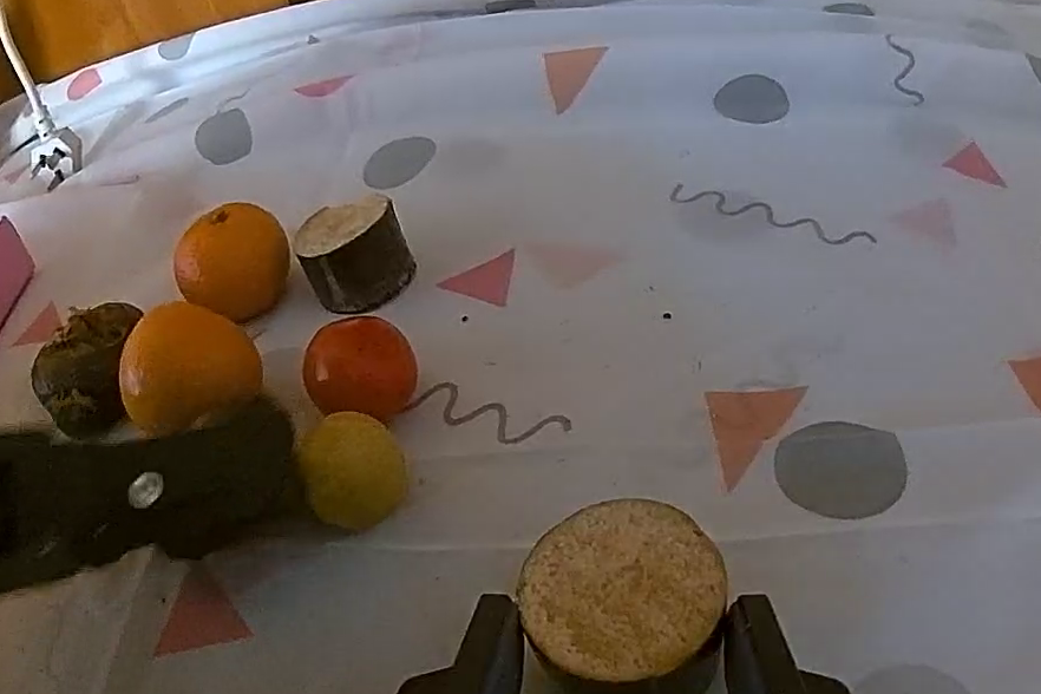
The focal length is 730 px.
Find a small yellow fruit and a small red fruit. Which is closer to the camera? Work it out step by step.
Small yellow fruit: pixel (352, 463), depth ≈ 14.6 cm
Small red fruit: pixel (358, 361), depth ≈ 16.7 cm
Comparison: 14.6 < 16.7
Closer: small yellow fruit
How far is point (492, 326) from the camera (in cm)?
20.0
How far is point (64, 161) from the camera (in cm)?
31.3
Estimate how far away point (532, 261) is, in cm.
21.8
